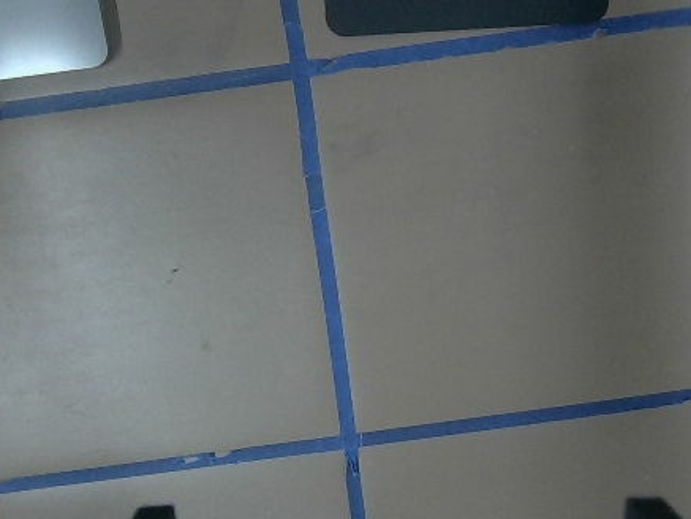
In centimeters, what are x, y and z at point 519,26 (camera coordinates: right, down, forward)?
(10.1, -13.6, 42.7)

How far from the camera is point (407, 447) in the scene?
48.5 cm

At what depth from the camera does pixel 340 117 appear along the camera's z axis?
43.7 centimetres

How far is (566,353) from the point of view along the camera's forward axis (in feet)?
1.55

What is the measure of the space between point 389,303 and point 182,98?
0.579 ft

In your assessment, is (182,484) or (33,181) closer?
(33,181)

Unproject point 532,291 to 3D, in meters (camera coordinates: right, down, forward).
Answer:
(0.117, 0.020, 0.464)

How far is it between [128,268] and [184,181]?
0.07 metres

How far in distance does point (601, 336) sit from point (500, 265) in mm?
82

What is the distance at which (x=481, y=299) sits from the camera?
1.524 feet

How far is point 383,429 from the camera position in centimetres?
48.2

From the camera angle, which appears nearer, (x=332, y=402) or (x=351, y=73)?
(x=351, y=73)

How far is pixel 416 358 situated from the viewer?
472 millimetres

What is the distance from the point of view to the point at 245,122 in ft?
1.43

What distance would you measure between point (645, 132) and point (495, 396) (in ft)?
0.62

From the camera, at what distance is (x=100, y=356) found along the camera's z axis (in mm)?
465

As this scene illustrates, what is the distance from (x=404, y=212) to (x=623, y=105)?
14.6 cm

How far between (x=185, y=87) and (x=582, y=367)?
0.30m

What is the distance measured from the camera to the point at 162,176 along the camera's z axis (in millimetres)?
442

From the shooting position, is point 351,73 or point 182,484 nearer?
point 351,73

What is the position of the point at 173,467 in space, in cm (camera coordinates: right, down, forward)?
(-11.3, 13.7, 48.4)
